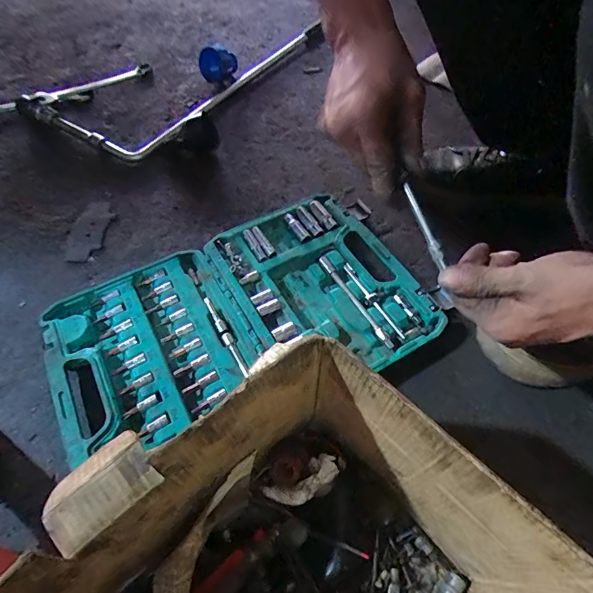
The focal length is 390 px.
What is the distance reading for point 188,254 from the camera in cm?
47.5

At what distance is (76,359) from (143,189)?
0.291 meters

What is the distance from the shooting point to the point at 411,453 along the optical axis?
0.773 ft

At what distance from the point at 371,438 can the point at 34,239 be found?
51.4cm

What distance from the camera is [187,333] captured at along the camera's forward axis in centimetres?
42.1

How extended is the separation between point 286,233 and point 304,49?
542 millimetres

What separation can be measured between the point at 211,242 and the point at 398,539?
0.365 metres

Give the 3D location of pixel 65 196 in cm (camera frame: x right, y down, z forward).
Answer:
(-34.9, -15.1, 58.5)

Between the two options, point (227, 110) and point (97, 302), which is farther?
point (227, 110)

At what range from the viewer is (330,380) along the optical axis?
263mm

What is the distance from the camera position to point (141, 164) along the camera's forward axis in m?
0.609

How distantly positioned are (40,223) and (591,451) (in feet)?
2.349

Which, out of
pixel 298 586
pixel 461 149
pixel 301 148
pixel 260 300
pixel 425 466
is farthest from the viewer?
pixel 301 148

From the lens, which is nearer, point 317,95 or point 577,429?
point 577,429

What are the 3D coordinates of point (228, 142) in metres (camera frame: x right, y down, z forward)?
(-0.112, -0.254, 0.641)

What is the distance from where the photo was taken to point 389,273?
1.506 ft

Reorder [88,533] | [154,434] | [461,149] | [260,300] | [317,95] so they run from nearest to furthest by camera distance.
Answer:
1. [88,533]
2. [154,434]
3. [260,300]
4. [461,149]
5. [317,95]

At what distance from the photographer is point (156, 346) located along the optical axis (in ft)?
1.348

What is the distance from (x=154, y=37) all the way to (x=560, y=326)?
42.32 inches

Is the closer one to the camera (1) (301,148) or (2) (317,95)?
(1) (301,148)

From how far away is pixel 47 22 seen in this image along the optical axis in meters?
0.944

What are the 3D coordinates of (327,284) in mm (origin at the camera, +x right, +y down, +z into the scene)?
(37, -14, 469)

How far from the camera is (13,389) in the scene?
1.334 feet
